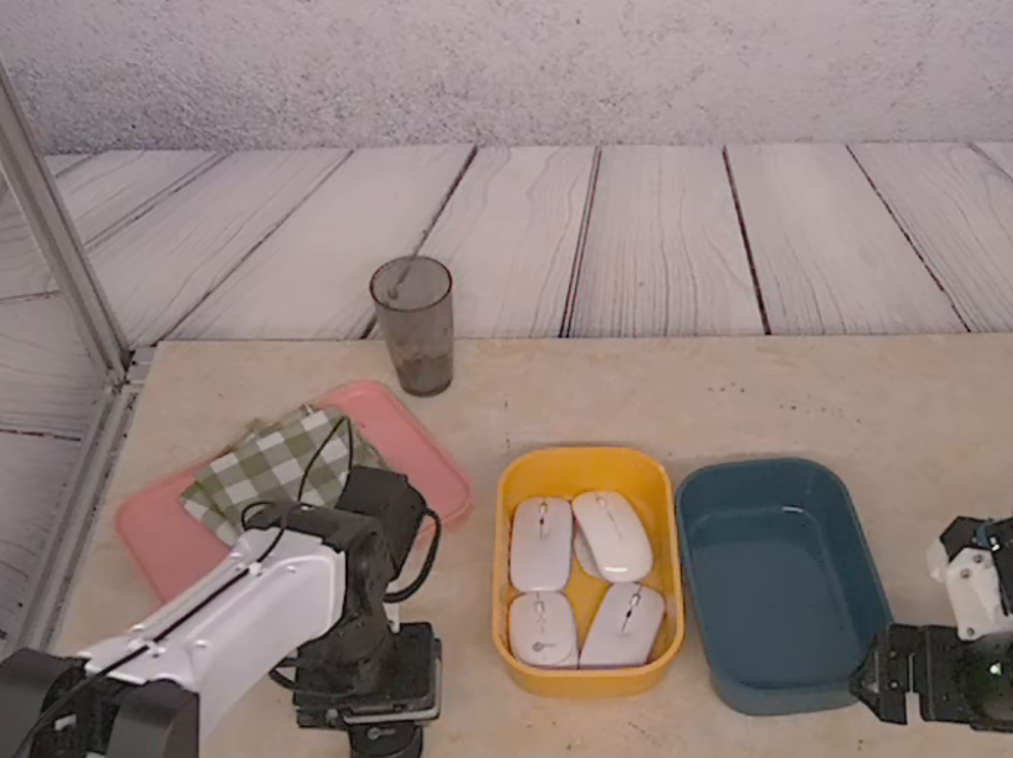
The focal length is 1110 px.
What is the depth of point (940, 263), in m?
1.199
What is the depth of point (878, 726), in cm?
95.3
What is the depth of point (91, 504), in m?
1.137
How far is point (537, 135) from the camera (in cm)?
108.0
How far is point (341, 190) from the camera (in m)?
1.117
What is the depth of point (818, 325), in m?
1.261
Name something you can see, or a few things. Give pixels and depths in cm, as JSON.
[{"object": "white mouse", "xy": [540, 529], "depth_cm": 105.0}, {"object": "teal plastic storage box", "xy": [775, 594], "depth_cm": 117.2}, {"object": "grey translucent cup", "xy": [415, 294], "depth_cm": 118.0}, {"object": "yellow plastic storage box", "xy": [641, 478], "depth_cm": 105.0}]
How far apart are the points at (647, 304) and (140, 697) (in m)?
0.830
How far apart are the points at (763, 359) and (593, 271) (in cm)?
21.8
